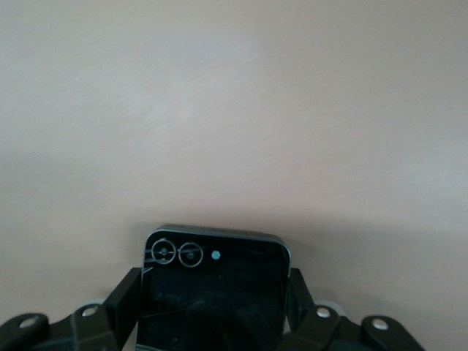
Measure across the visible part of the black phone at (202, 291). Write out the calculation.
True span: about 7.2 cm
Opposite edges: (141, 286), (286, 298)
Span in the image = sqrt((286 - 141)^2 + (298 - 286)^2) = 145 px
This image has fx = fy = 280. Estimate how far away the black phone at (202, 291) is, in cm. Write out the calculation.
Depth = focal length * true span / span in the image = 280 * 7.2 / 145 = 13.9 cm
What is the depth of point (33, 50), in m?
0.156
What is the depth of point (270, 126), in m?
0.158
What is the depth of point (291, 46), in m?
0.158
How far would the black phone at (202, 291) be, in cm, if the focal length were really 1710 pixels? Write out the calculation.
Depth = focal length * true span / span in the image = 1710 * 7.2 / 145 = 84.9 cm
